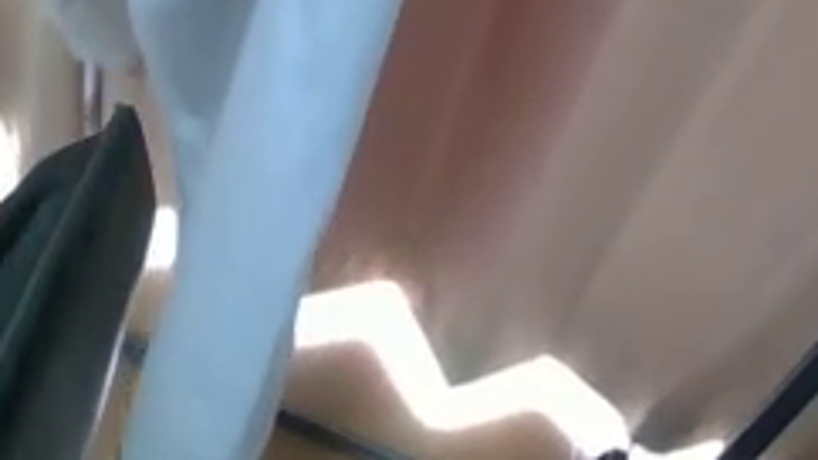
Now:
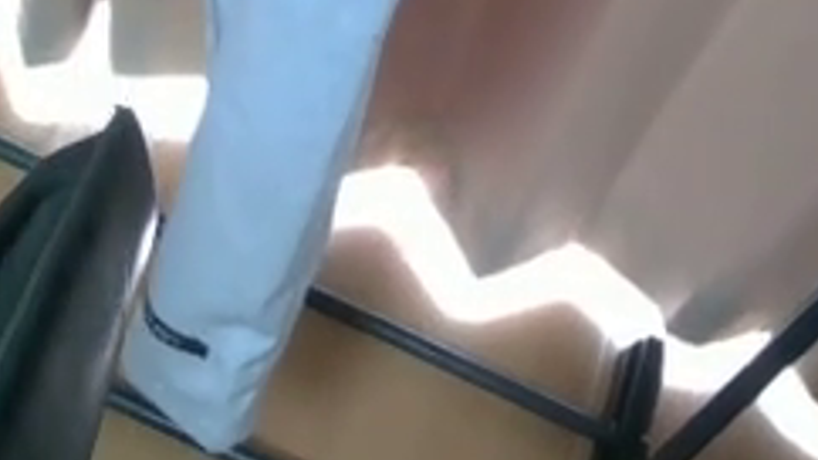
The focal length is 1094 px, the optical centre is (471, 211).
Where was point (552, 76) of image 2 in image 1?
[510, 214]
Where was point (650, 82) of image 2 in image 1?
[600, 218]
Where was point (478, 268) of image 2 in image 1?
[452, 377]
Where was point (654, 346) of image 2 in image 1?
[619, 458]
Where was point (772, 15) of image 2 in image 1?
[706, 160]
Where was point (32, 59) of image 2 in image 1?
hidden
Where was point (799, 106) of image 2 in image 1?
[738, 237]
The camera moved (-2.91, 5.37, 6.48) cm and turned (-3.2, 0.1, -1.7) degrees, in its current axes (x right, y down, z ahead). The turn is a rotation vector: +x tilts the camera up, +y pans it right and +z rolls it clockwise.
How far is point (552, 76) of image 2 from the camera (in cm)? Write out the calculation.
In image 1: (510, 214)
Lens distortion: small
Without the rotation = (510, 214) rotated by (3.2, -0.1, 1.7) degrees = (509, 154)
Disparity in y = 154 − 76 = 78 px
Pixels from centre = 154 − 211 = -57 px
Depth = (focal length × move down − pixels from centre × move ahead) / disparity = (1094 × 5.37 − (-57) × 6.48) / 78 = (5874.78 − (-369.36)) / 78 = 6244.14 / 78 = 80.1 cm
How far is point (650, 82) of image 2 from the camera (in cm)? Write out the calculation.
In image 1: (600, 218)
Lens distortion: small
Without the rotation = (600, 218) rotated by (3.2, -0.1, 1.7) degrees = (599, 161)
Disparity in y = 161 − 82 = 79 px
Pixels from centre = 161 − 211 = -50 px
Depth = (focal length × move down − pixels from centre × move ahead) / disparity = (1094 × 5.37 − (-50) × 6.48) / 79 = (5874.78 − (-324)) / 79 = 6198.78 / 79 = 78.5 cm
